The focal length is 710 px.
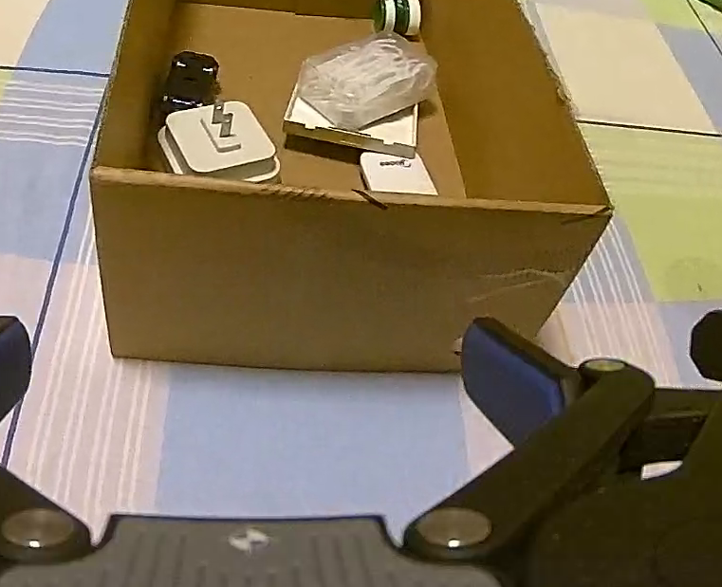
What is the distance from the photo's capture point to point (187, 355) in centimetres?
34.0

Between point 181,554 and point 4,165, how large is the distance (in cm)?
40.7

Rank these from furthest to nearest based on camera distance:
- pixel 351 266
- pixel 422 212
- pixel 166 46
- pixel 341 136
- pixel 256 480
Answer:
pixel 166 46
pixel 341 136
pixel 256 480
pixel 351 266
pixel 422 212

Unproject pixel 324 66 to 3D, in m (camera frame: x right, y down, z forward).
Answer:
(-0.023, -0.151, 0.458)

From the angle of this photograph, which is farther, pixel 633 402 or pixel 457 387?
pixel 457 387

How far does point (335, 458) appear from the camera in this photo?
336 mm

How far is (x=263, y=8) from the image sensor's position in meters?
0.54

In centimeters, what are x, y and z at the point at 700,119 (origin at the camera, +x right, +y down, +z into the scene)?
(31.1, -14.0, 57.3)

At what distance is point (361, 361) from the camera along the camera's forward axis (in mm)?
356

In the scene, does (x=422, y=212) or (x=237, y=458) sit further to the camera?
(x=237, y=458)

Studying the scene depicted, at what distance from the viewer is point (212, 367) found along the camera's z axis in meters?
0.35

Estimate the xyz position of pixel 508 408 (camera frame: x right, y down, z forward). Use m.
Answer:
(0.026, 0.021, 0.122)

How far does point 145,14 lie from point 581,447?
0.36m

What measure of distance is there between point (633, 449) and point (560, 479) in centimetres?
2.4

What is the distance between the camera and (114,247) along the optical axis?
0.27 metres

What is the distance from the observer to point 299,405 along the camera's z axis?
0.35m

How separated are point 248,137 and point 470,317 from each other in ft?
0.58

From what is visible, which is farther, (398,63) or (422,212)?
(398,63)

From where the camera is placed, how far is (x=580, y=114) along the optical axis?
0.54 metres

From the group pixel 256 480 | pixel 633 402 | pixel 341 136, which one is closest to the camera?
pixel 633 402

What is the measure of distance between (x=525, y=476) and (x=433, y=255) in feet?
0.71

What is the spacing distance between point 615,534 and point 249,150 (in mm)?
369

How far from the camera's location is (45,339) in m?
0.34
